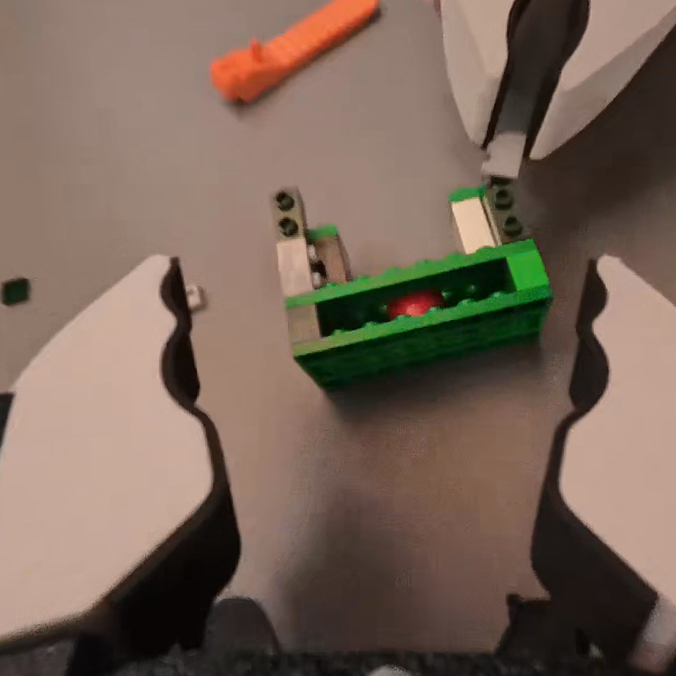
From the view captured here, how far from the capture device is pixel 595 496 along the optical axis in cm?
7.1

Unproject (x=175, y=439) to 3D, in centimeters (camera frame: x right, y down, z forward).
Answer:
(-2.1, 1.3, 8.2)

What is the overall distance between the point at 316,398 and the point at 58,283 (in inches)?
4.07

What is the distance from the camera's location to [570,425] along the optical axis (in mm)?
80

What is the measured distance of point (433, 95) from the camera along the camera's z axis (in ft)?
0.678

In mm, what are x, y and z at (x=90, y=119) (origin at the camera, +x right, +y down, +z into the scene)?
(-98, -89, 239)

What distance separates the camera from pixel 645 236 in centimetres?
16.9

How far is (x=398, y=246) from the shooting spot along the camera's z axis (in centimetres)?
18.7

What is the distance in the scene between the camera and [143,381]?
0.302 ft

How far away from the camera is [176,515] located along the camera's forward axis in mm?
73

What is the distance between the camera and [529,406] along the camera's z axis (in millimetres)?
160

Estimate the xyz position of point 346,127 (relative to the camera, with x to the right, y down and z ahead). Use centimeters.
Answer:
(0.4, -7.8, 21.0)

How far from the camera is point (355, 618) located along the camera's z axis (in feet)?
0.496
